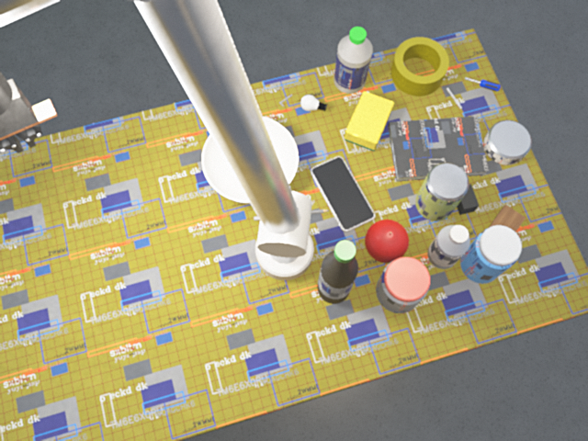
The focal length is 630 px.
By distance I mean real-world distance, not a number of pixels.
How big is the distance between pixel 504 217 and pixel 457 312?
202 millimetres

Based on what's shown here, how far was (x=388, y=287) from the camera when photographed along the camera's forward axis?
1.043 meters

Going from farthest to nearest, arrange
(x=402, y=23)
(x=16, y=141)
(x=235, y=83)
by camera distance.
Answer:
1. (x=402, y=23)
2. (x=16, y=141)
3. (x=235, y=83)

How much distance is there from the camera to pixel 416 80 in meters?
1.236

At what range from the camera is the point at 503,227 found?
3.450ft

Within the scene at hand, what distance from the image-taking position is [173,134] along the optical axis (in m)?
1.241

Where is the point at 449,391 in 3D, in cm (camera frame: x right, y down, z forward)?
(42.5, 46.8, 170.9)

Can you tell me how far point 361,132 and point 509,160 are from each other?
11.40 inches

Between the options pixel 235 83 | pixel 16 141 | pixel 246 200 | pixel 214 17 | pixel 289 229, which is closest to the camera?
pixel 214 17

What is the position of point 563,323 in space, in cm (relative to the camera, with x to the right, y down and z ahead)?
(76.6, 29.4, 177.8)

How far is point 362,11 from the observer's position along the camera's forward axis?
2.137 meters

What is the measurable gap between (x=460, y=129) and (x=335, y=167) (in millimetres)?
261

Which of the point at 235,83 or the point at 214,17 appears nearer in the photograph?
the point at 214,17

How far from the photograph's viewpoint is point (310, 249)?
1.127 meters

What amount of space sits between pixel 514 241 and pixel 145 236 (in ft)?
2.152

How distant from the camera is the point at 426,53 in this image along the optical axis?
128.9 centimetres

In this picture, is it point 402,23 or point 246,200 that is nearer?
point 246,200

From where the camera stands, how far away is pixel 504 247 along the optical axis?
3.410 ft

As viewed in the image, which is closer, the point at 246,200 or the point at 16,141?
the point at 16,141

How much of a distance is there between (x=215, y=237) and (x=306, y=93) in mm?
356

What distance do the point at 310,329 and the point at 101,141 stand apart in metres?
0.552

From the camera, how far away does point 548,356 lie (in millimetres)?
1746

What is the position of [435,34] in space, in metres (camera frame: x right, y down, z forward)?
(0.479, -0.628, 2.110)
